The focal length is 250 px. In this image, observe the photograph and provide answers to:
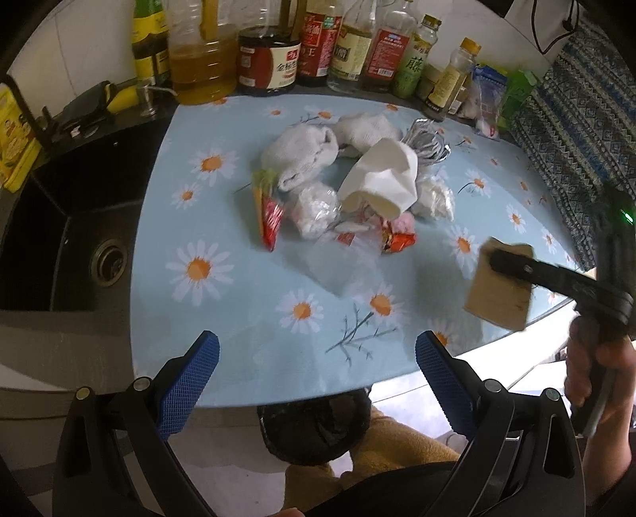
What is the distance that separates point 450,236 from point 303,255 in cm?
18.6

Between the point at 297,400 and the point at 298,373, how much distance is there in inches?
0.94

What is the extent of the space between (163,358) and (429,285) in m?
0.270

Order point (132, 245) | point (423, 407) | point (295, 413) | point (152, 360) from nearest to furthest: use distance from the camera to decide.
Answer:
point (152, 360), point (132, 245), point (295, 413), point (423, 407)

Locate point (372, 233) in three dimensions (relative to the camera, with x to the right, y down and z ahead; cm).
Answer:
(5.2, -3.1, 23.4)

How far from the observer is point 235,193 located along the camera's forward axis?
0.245 m

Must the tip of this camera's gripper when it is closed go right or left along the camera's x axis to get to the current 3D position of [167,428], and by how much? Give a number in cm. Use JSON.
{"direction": "left", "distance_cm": 5.1}

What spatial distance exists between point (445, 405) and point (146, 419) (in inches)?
4.16

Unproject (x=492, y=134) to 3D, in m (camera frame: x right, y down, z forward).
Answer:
(0.415, -0.315, 0.417)

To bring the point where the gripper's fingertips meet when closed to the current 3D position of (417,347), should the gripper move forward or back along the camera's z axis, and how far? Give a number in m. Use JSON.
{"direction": "back", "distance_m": 0.023}

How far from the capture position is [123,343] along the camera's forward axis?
13.07 inches

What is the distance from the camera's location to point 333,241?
243mm

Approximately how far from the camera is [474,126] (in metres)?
0.428

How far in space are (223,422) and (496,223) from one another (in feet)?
3.680

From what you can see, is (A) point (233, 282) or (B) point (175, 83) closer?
(A) point (233, 282)

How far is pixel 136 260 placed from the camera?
0.197 m

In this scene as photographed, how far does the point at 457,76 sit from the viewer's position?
0.284 meters

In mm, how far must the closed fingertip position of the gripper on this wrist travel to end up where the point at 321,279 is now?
98

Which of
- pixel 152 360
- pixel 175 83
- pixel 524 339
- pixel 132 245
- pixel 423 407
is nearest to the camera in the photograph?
pixel 152 360

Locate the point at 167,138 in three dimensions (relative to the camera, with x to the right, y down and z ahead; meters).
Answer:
(-0.212, -0.177, 0.261)

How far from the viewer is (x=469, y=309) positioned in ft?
0.583

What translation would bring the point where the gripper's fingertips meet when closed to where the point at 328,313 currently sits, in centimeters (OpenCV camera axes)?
(0.9, 0.7, 8.5)

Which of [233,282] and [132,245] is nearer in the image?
[233,282]

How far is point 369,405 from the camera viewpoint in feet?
1.571

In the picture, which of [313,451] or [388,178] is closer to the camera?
[388,178]

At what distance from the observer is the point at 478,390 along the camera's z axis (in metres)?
0.064

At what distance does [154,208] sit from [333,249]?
0.662 ft
